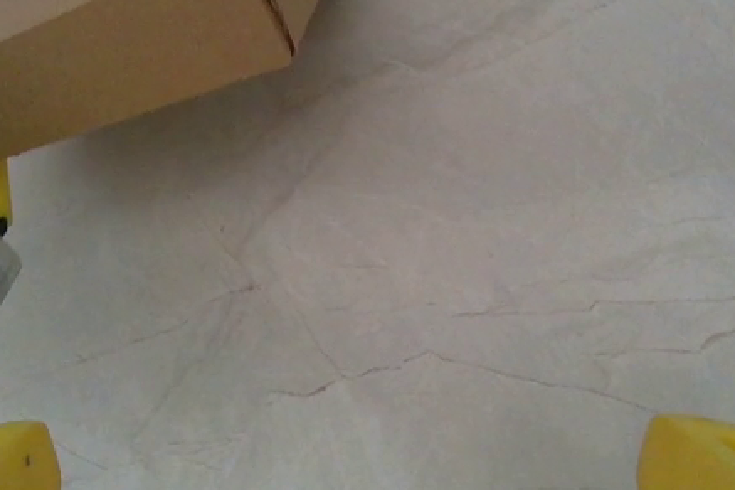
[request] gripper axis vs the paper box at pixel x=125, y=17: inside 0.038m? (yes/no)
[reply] No.
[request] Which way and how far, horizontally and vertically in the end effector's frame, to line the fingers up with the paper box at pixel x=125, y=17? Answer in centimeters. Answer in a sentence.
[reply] The alignment correction needed for the paper box at pixel x=125, y=17 in the tool frame is 6.9cm left and 3.3cm up.
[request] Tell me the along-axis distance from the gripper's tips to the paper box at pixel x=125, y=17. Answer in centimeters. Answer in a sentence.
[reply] The fingertips would come level with the paper box at pixel x=125, y=17 after a forward move of 14.6cm.
